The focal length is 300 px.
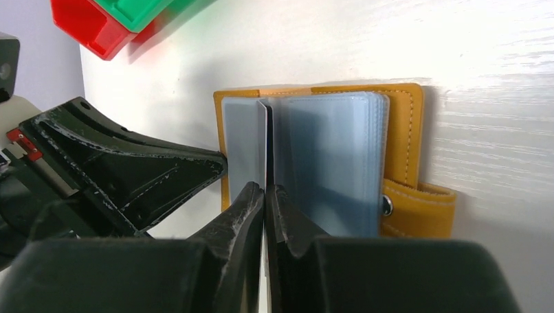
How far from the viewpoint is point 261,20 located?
0.636 ft

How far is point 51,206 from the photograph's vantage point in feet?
0.595

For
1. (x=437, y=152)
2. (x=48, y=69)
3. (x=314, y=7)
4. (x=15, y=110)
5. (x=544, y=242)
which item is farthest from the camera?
(x=48, y=69)

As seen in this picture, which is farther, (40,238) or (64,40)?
(64,40)

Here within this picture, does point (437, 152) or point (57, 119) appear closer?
point (437, 152)

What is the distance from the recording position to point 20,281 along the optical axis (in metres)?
0.030

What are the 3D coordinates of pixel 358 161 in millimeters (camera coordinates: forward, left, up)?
(128, -35, -2)

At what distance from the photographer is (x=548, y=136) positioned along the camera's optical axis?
0.100 m

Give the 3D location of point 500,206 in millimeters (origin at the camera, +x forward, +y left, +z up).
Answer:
(112, -84, -19)

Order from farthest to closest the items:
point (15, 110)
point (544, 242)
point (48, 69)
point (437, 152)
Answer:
point (48, 69) → point (15, 110) → point (437, 152) → point (544, 242)

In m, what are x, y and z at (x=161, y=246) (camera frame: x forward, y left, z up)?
(0.033, 0.013, -0.010)

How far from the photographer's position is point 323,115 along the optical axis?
140mm

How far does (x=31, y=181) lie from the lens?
0.174 m

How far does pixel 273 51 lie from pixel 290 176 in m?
0.084

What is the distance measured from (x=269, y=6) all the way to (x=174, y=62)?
143 millimetres

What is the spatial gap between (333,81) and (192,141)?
0.171 metres

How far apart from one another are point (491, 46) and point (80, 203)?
0.755 feet

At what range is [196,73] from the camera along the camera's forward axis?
0.265 m

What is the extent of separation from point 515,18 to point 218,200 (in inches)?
8.90

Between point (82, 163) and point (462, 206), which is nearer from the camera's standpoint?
point (462, 206)

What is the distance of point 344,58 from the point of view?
0.501 ft

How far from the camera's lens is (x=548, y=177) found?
0.101 meters

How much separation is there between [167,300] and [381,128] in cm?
11.1
